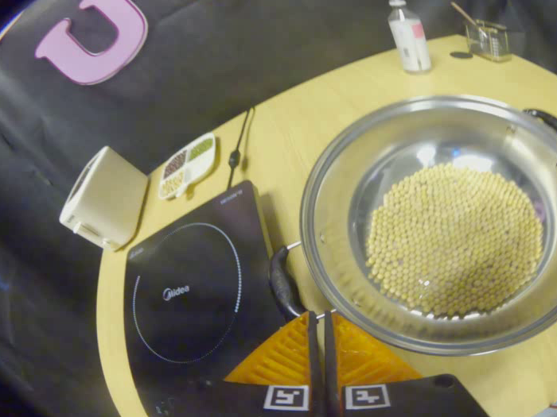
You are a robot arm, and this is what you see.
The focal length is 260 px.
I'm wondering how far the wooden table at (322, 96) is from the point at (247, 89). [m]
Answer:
0.179m.
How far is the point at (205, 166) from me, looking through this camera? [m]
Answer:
0.480m.
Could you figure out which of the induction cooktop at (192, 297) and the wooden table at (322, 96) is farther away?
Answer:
The wooden table.
